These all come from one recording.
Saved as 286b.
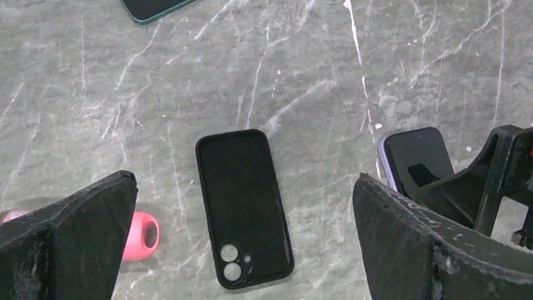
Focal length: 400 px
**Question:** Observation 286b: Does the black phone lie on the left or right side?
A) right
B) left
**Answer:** A

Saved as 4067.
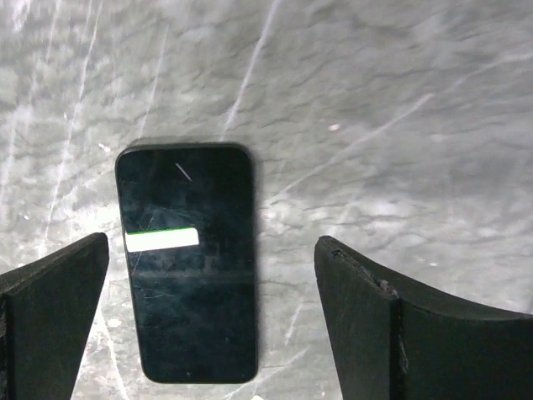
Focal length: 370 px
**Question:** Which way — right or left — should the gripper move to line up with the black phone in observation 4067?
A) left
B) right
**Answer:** A

